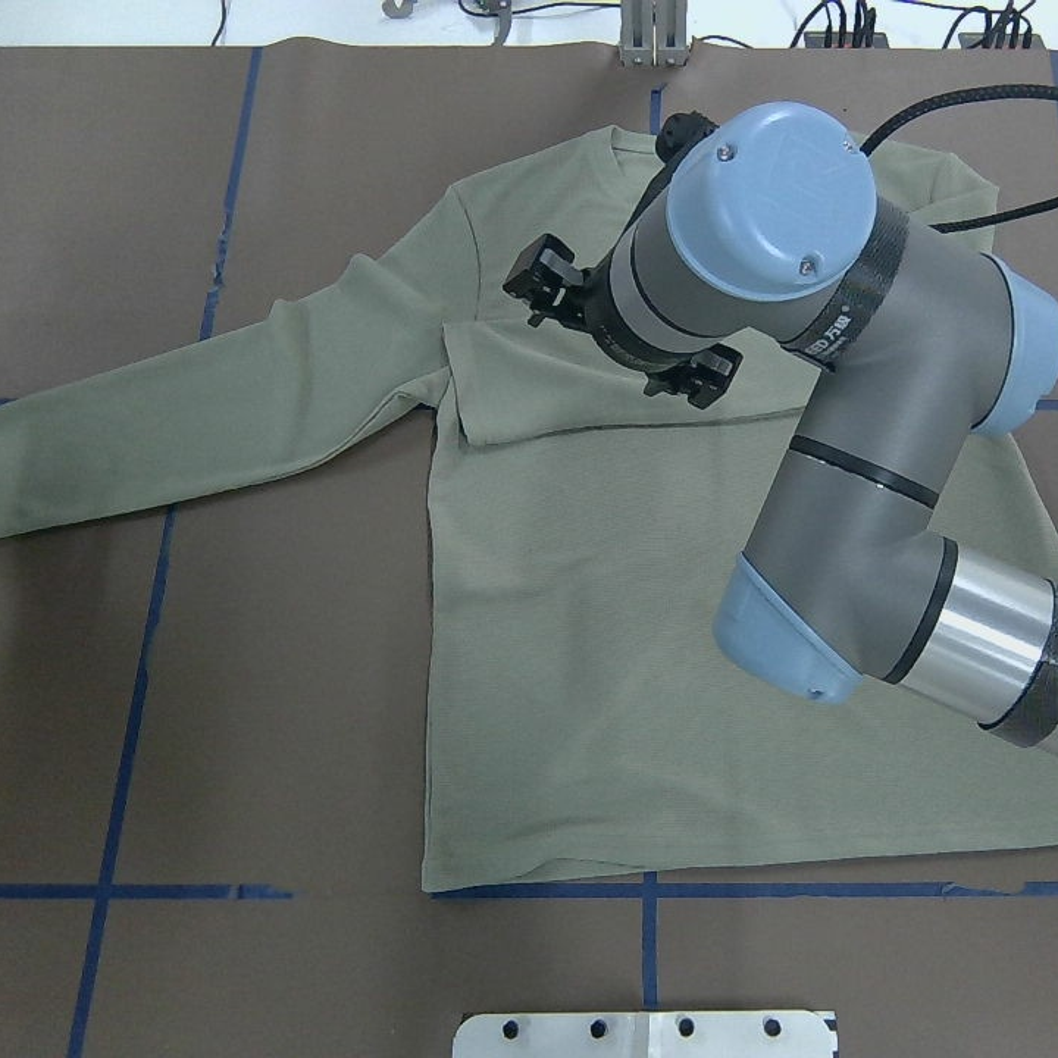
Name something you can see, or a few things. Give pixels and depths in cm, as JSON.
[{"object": "aluminium frame post", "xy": [651, 33], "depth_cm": 98.7}]
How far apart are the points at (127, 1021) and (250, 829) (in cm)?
14.7
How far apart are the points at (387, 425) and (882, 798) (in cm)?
51.2
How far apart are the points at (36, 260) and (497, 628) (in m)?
0.563
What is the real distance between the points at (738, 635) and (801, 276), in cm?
16.4
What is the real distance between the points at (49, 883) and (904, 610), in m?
0.677
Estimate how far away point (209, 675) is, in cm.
81.3
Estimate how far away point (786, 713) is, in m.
0.803
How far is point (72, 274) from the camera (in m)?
0.939
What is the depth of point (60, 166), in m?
0.983
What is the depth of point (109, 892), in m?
0.757
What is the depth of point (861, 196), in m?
0.414
